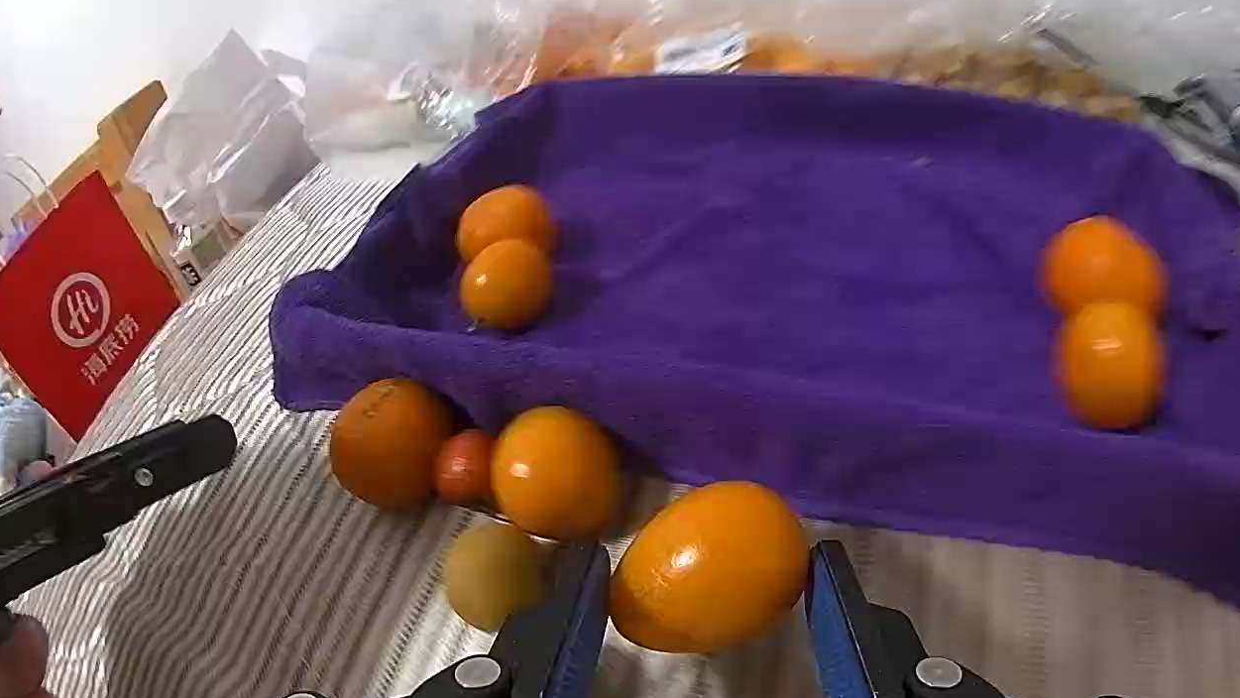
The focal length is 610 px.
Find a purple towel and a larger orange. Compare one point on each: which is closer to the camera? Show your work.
Purple towel: pixel (797, 296), depth ≈ 20.5 cm
Larger orange: pixel (715, 569), depth ≈ 10.3 cm
Comparison: 10.3 < 20.5
Closer: larger orange
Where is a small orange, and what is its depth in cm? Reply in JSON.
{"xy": [1111, 350], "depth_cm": 13.8}
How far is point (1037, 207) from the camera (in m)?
0.22
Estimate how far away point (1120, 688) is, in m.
0.11
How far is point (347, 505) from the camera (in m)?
0.17
